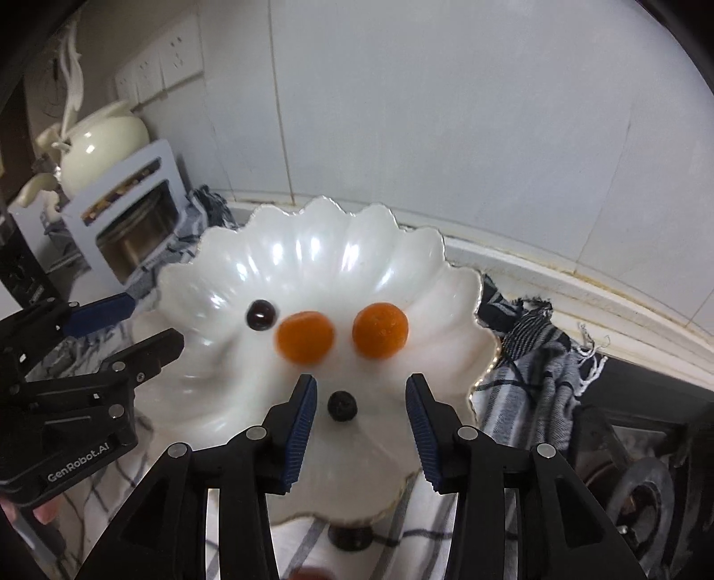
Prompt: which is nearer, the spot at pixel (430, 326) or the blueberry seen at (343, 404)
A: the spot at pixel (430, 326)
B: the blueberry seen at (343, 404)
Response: B

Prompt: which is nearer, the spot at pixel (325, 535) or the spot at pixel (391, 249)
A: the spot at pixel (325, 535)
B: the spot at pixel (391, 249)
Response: A

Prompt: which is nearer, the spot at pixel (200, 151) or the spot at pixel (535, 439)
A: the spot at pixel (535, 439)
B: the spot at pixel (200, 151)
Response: A

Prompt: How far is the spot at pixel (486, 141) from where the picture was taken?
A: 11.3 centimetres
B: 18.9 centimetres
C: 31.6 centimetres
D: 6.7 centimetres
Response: B

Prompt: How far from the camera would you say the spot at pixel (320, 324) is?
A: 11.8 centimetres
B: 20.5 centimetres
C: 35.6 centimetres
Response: B

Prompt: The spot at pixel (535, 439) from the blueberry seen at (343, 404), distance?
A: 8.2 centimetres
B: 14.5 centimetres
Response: B

